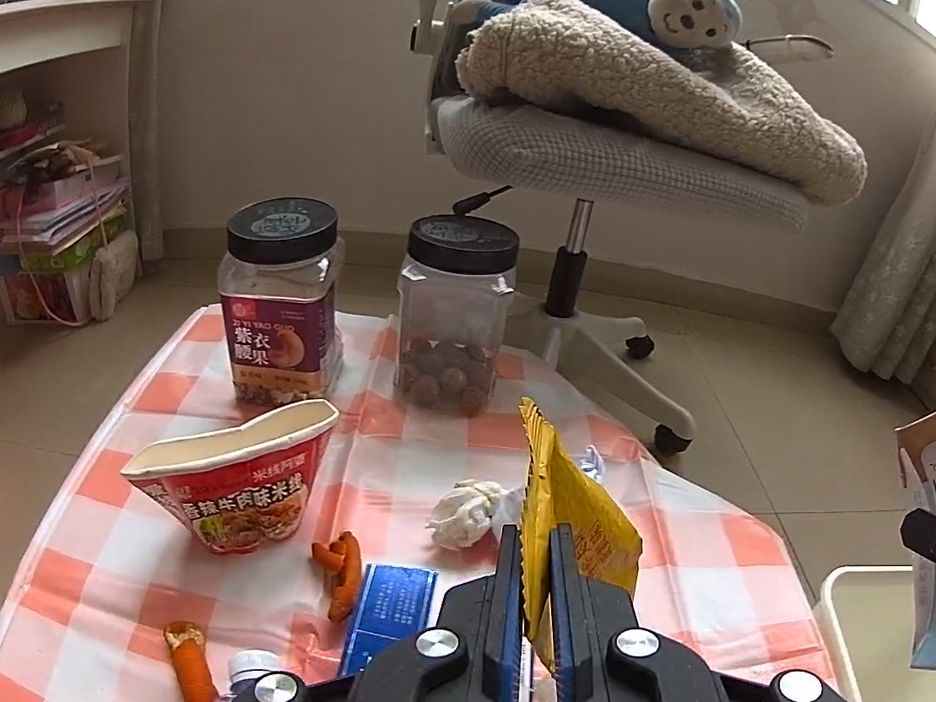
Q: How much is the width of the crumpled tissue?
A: In reality, the crumpled tissue is 0.041 m wide.
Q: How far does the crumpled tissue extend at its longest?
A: End to end, the crumpled tissue spans about 0.058 m.
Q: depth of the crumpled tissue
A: The crumpled tissue lies at roughly 0.348 m from the camera.
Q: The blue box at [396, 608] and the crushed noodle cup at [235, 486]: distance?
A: The real-world distance between the blue box and the crushed noodle cup is approximately 0.127 m.
